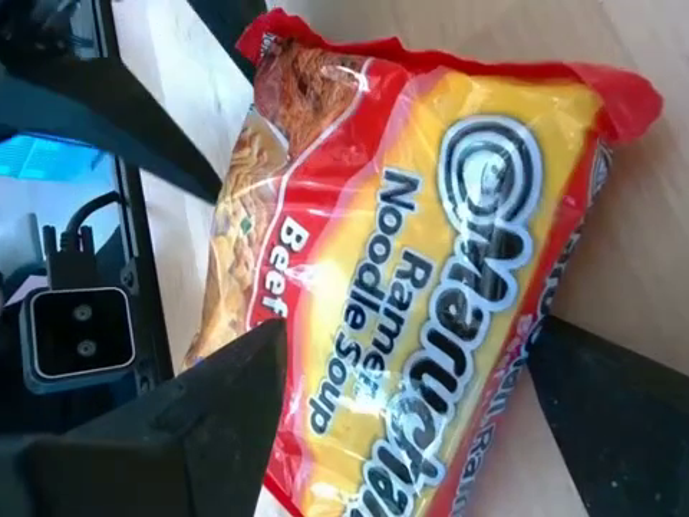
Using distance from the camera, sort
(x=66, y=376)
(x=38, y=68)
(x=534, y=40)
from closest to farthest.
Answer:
(x=534, y=40) → (x=38, y=68) → (x=66, y=376)

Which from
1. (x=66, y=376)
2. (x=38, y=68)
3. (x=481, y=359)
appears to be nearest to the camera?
(x=481, y=359)

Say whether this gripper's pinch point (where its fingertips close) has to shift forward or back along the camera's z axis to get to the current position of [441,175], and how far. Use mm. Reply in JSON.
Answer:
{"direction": "back", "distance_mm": 19}

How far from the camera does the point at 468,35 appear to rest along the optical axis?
122 mm

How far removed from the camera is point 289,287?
4.60 inches

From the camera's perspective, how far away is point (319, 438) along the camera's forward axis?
11.0 centimetres

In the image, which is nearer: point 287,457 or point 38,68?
point 287,457

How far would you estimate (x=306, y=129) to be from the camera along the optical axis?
4.61 inches

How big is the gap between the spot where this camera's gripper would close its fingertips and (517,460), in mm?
42

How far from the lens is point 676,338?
0.291 ft

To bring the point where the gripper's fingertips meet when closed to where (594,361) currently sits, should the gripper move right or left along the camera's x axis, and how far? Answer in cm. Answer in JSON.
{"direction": "right", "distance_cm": 2.7}

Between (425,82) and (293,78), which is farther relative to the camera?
(293,78)

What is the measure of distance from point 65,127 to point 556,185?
15.6 centimetres

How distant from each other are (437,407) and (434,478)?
1.5 cm

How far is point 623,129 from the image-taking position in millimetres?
77

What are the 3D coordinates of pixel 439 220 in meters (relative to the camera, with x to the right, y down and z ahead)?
(0.019, -0.007, 0.090)

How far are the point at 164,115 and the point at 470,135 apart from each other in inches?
5.33

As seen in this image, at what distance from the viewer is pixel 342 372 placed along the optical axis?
0.105 metres

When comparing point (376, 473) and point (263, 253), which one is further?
point (263, 253)

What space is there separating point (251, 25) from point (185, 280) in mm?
137

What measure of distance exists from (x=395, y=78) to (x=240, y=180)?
57 millimetres

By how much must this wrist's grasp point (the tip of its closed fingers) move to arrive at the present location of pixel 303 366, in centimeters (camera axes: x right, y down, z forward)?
(-2.5, 0.8, 0.4)

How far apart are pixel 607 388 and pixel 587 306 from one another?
3.2 centimetres

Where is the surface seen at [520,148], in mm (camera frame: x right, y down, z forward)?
(31, -19, 79)

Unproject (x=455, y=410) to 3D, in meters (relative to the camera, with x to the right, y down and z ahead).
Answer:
(0.022, 0.029, 0.089)

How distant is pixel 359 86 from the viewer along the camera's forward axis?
4.13 inches

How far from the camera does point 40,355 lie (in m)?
0.220
